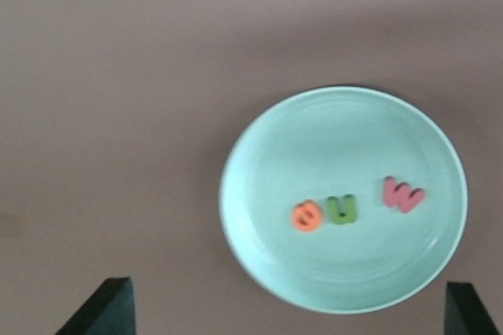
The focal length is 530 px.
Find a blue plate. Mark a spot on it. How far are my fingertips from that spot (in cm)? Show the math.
Where the fingertips would meet: pixel (294, 292), depth: about 16.4 cm
Blue plate: pixel (345, 192), depth: about 44.9 cm
Forward = object depth - fingertip depth = 44.9 - 16.4 = 28.5 cm
Right of the fingertips: about 2.5 cm
Down from the fingertips: about 1.9 cm
Total distance = sqrt(forward^2 + right^2 + down^2) = sqrt(28.5^2 + 2.5^2 + 1.9^2) = 28.7 cm
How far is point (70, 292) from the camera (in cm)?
48.7
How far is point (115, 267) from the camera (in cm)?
47.9
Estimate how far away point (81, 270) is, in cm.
48.2
